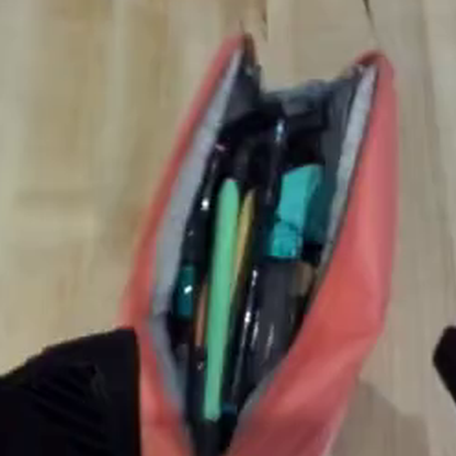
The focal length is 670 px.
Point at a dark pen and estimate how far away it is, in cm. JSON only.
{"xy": [271, 181], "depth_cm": 31.3}
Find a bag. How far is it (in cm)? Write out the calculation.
Location: (344, 238)
Opposite edges: (131, 277), (385, 308)
Span in pixels = √((385 - 131)² + (308 - 277)²) = 256 px
Actual span ≈ 9.5 cm
Depth = focal length · actual span / span in pixels = 670 · 9.5 / 256 = 24.9 cm
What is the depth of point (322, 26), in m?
0.390
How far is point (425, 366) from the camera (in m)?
0.320
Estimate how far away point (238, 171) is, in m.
0.314
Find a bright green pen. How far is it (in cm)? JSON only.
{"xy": [217, 311], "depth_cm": 28.9}
